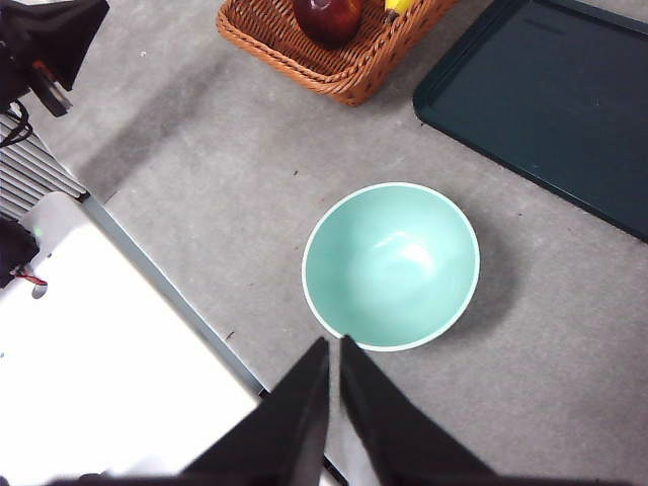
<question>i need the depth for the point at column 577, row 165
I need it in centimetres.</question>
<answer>It's roughly 34.4 centimetres from the lens.</answer>
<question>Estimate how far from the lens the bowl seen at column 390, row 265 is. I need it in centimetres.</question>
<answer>It's 36.0 centimetres away.</answer>
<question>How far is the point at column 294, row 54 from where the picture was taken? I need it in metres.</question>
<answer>The point at column 294, row 54 sits about 0.480 metres away.</answer>
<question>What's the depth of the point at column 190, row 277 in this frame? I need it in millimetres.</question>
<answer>I'd estimate 417 millimetres.</answer>
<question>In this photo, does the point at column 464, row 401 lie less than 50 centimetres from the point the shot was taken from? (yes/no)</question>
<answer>yes</answer>
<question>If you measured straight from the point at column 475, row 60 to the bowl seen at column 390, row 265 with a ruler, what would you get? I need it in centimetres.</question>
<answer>roughly 20.6 centimetres</answer>
